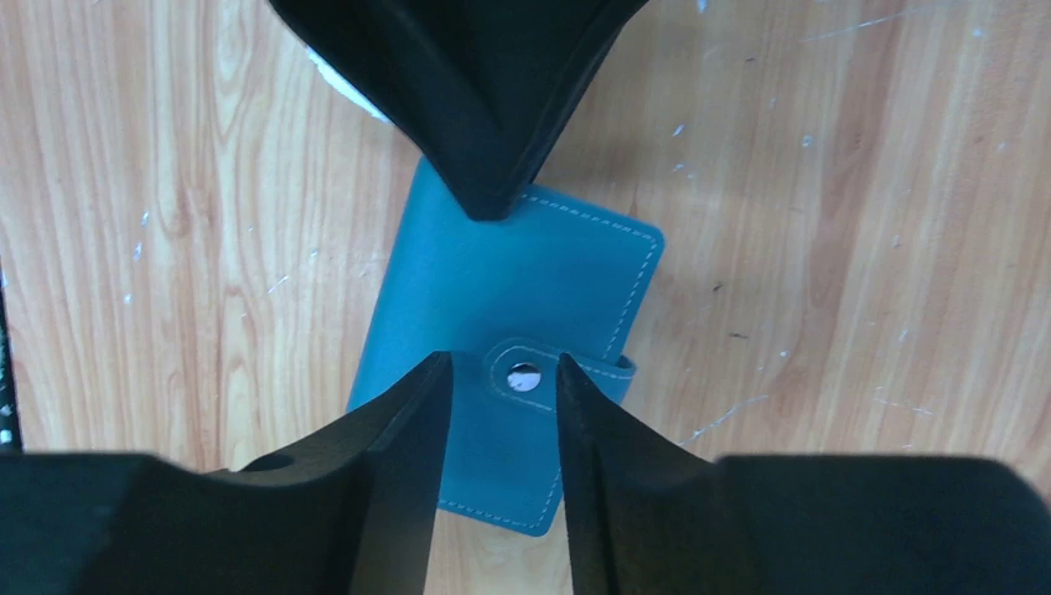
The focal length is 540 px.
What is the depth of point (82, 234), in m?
0.167
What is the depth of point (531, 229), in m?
0.147
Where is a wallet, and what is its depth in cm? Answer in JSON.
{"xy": [512, 291], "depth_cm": 15.1}
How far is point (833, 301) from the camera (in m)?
0.175
